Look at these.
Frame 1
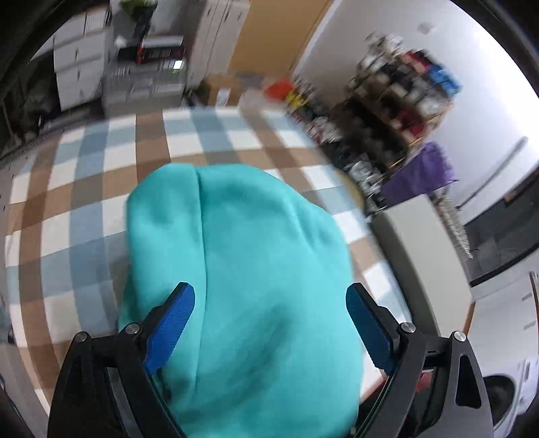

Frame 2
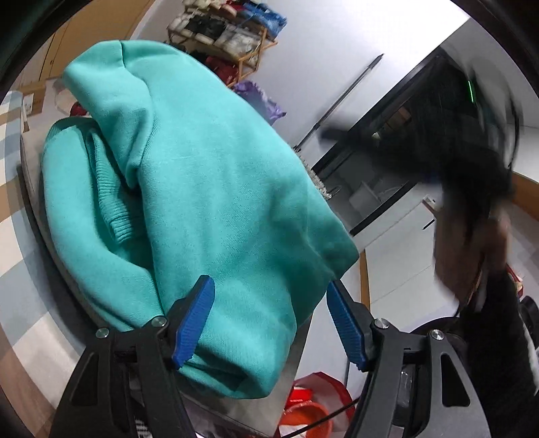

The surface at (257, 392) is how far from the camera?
3.9 in.
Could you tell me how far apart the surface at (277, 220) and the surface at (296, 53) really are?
56.6 in.
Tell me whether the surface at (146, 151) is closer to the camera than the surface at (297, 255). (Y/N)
Y.
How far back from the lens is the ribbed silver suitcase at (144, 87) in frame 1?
28.6 in.
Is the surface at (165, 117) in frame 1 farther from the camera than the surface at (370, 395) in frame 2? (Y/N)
Y.
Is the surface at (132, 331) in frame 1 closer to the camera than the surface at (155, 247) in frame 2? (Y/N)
Y.
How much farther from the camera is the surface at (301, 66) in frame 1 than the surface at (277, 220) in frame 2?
61.5 in.
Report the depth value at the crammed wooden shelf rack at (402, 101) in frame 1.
36.8 in.
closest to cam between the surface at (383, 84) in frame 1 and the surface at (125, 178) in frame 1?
The surface at (125, 178) in frame 1.
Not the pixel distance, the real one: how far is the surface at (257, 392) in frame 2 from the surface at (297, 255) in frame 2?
3.8 in.
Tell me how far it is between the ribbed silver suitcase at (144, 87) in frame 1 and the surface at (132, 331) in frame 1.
46.3 in.
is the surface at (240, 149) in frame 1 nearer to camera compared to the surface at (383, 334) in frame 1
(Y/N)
N.
